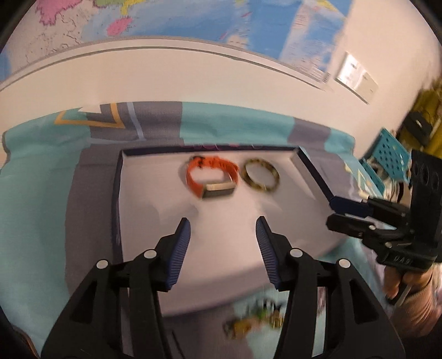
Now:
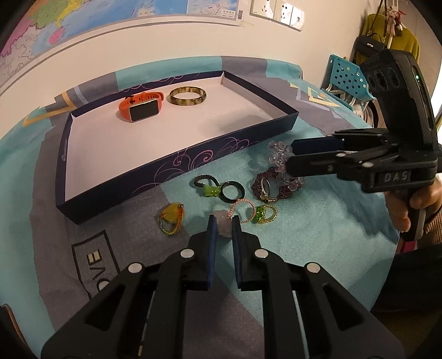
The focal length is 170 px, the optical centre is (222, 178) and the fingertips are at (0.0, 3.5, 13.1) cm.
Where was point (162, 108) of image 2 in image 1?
[234, 188]
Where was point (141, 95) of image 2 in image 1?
[213, 160]
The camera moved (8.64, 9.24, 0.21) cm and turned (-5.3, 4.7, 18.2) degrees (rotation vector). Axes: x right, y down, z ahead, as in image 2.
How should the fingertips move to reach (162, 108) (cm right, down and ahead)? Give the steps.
Match in image 1: (234, 188)
Lens distortion: too large to triangulate
Estimated depth ≈ 22.5 cm
Right of the camera ≈ -8.9 cm
Down from the camera ≈ -10.2 cm
From the fingertips = (right, down, depth) − fingertips = (-8.9, -10.2, 22.5) − (0.0, 3.5, 13.1) = (-8.9, -13.7, 9.4) cm
Would the fingertips close on that exact spot? no
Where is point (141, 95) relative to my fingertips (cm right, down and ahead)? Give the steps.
Match in image 1: (213, 160)
Lens distortion: too large to triangulate
Estimated depth ≈ 22.2 cm
Right of the camera ≈ -12.6 cm
Down from the camera ≈ -12.9 cm
From the fingertips = (right, down, depth) − fingertips = (-12.6, -12.9, 22.2) − (0.0, 3.5, 13.1) = (-12.6, -16.4, 9.1) cm
Would the fingertips close on that exact spot? no
